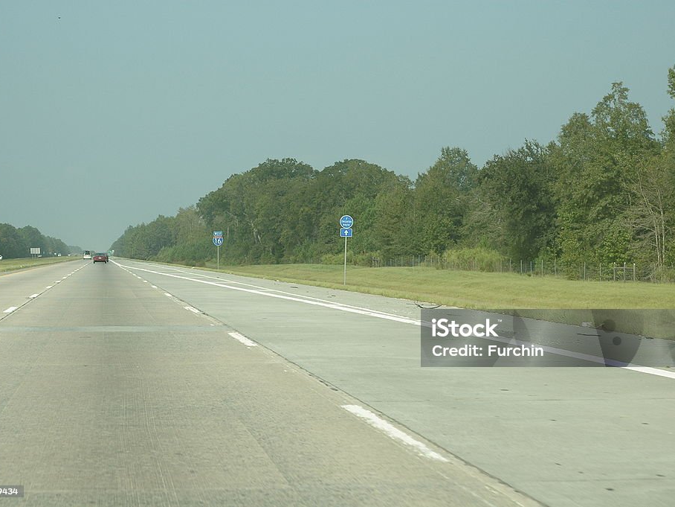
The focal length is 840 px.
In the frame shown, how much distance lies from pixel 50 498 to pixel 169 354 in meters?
7.98

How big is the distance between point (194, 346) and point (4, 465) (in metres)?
8.17

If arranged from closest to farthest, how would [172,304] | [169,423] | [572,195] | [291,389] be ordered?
[169,423], [291,389], [172,304], [572,195]

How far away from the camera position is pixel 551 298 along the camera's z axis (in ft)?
104

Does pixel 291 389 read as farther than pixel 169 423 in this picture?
Yes

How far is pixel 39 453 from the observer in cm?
653

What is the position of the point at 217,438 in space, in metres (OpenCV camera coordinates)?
(-1.02, 1.57, 7.11)

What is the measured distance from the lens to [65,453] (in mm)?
6523

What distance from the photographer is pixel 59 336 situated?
15.9 metres

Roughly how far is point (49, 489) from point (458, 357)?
845 centimetres

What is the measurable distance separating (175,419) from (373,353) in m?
5.88

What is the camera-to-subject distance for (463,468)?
6139 mm

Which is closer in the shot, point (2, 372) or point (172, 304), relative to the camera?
point (2, 372)

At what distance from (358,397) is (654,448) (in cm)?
343

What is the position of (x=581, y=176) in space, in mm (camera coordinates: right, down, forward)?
(19468, -6103, 66358)

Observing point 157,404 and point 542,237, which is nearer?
point 157,404

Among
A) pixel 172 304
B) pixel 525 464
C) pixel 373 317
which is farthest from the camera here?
pixel 172 304

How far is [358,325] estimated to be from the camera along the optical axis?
1857cm

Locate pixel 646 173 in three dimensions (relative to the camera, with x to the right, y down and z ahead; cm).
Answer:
(2258, -581, 6079)

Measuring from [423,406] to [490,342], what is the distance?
6.42m

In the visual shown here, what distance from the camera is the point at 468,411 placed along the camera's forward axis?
8.43 metres

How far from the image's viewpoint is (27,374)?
1082cm

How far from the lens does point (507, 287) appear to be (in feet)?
135
